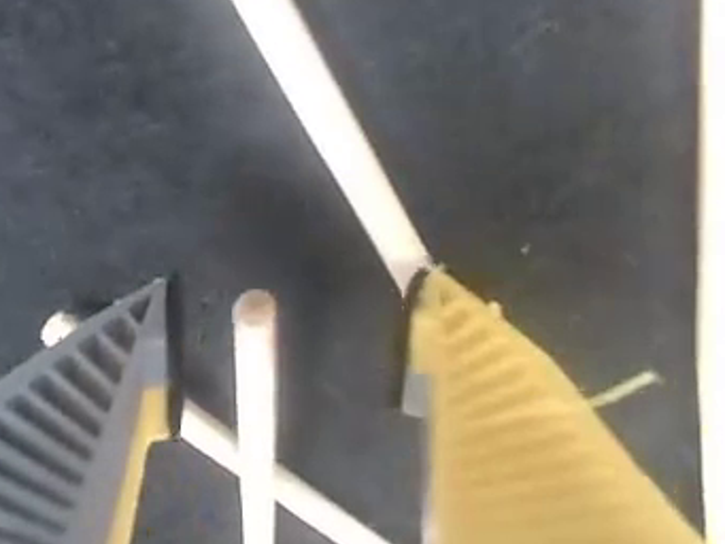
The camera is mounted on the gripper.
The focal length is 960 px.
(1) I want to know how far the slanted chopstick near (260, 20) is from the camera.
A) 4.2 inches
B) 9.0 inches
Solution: A)
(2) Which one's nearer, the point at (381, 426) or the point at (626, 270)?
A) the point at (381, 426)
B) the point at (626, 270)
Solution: B)
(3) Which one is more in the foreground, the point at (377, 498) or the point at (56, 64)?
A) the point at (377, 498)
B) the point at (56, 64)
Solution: B)
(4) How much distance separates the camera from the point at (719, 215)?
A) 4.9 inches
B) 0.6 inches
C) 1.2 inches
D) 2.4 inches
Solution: A)
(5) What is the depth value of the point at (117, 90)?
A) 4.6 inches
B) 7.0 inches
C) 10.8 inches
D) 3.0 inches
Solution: A)
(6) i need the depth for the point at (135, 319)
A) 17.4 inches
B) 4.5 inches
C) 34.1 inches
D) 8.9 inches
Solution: B)
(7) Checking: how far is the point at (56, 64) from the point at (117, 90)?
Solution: 0.3 inches
